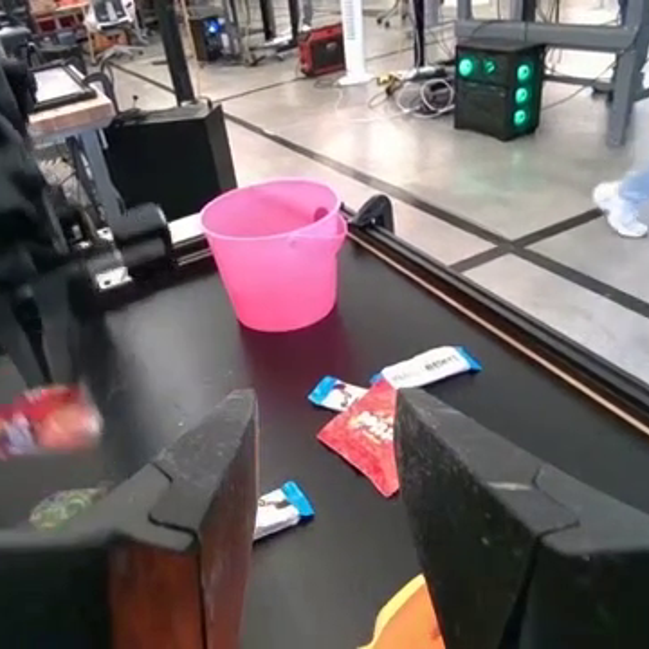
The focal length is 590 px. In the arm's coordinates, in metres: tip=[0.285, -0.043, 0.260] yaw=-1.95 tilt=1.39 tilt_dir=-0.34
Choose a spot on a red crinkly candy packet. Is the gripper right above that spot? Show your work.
Red crinkly candy packet: pixel (49, 422)
Where the gripper would land: below the picture
Error right in the picture ≈ -0.137 m
Error up in the picture ≈ 0.131 m
Picture right, in the arm's axes = (cos(yaw), sin(yaw)) = (cos(-1.95), sin(-1.95)) = (-0.370, -0.929)
Picture up, in the arm's axes = (-sin(yaw), cos(yaw)) = (0.929, -0.370)
Move = error right · picture right + error up · picture up = -0.137 · (-0.370, -0.929) + 0.131 · (0.929, -0.370) = (0.172, 0.079) m
Target = tip + move = (0.285, -0.043) + (0.172, 0.079) = (0.457, 0.036) m
Distance to move = √(0.172² + 0.079²) = 0.189 m
Lined up (within 0.02 m)? 0.189 ≥ 0.02, so no
